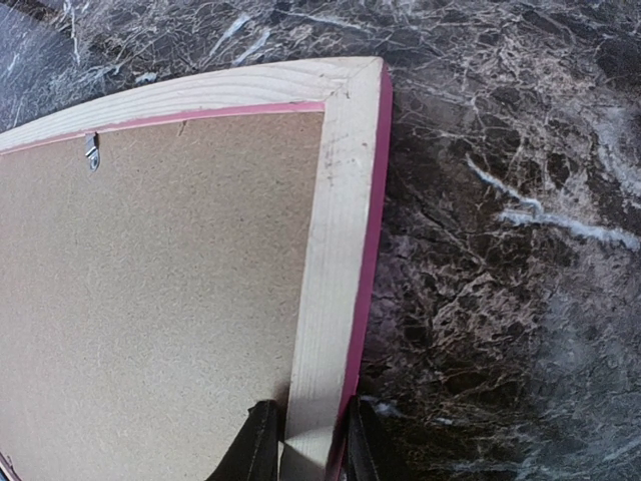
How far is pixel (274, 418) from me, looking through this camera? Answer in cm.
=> I'd estimate 8.7 centimeters.
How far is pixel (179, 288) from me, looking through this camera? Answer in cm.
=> Roughly 11.7 centimeters.
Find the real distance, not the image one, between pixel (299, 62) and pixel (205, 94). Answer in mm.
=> They're about 37 millimeters apart.
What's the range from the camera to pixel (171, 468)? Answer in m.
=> I'd estimate 0.118 meters.
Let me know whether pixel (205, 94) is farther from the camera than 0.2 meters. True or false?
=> False
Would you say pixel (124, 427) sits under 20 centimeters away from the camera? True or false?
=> True
